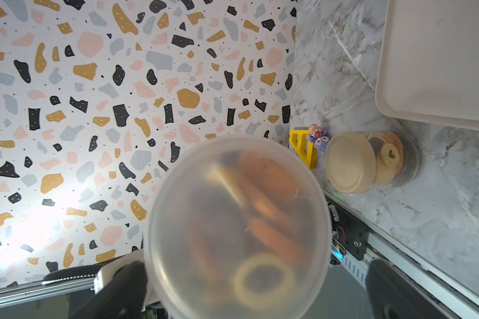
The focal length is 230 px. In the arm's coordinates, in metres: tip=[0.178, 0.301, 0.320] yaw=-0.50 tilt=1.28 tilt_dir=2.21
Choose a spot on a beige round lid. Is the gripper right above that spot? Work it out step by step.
Beige round lid: pixel (348, 153)
Spot straight below the gripper: (258, 272)
Offset right in the image ≈ -0.168 m (as if seen from straight overhead; perspective puts the point's pixel right of the landing spot)
Offset up in the image ≈ 0.028 m
Image right, in the arm's axes = (cos(yaw), sin(yaw)) = (cos(-0.50), sin(-0.50)) = (0.878, -0.479)
Image up, in the arm's axes = (-sin(yaw), cos(yaw)) = (0.479, 0.878)
Move = offset right * image right + offset up * image up = -0.168 * (0.878, -0.479) + 0.028 * (0.479, 0.878) = (-0.134, 0.105) m
Goal = tip + move = (0.178, 0.301) + (-0.134, 0.105) = (0.044, 0.406) m
Length of the move = sqrt((-0.134)^2 + 0.105^2) = 0.170 m
Lined up (within 0.02 m)? 0.170 >= 0.02, so no
